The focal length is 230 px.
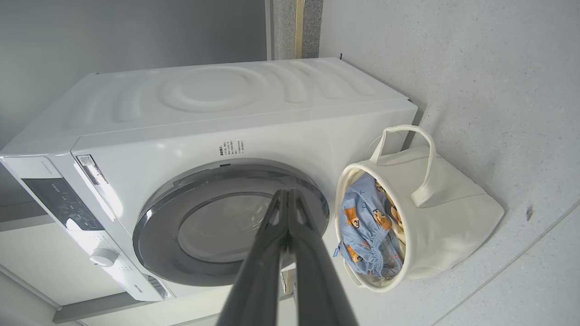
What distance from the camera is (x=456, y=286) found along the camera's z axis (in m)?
0.52

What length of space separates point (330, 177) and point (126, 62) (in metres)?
1.10

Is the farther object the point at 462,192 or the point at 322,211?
the point at 322,211

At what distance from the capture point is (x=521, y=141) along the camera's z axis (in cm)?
35.9

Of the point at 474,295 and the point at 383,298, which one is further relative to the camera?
the point at 383,298

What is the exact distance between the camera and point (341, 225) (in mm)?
530

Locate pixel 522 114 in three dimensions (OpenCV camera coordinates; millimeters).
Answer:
(377, -79, 351)

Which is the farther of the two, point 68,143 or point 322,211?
point 322,211

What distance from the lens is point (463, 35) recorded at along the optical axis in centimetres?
42.5

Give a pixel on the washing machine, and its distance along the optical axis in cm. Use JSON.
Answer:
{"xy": [225, 103], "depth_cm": 48.1}

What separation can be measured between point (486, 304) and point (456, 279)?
71mm

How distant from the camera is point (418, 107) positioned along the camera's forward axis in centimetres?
55.5

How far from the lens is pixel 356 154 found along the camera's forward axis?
56.7cm

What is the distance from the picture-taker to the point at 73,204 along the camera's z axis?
427 millimetres

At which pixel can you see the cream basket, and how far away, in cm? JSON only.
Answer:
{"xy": [445, 213], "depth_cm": 37.5}

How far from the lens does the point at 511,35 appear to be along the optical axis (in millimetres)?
348

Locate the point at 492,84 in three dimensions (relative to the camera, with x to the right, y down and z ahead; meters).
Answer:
(0.360, -0.139, 0.389)

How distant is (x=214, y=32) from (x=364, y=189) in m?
1.06

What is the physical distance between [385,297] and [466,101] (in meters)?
0.72
